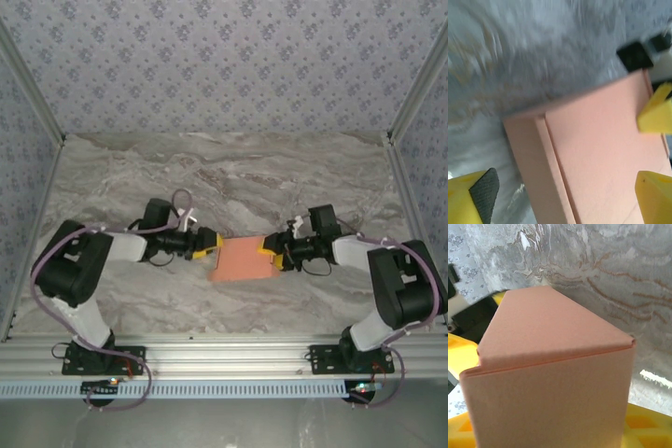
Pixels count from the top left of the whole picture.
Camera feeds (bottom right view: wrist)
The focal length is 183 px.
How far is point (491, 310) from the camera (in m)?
0.25
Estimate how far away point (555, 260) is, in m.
0.15
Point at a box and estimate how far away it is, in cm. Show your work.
Position in the image: (551, 378)
Opposite edges: (476, 367), (632, 367)
Apparent span = 632 - 476 = 156 px
Actual span ~ 4.2 cm
Distance from the camera = focal length * actual span / apparent span = 183 * 4.2 / 156 = 4.9 cm
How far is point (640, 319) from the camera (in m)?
0.10
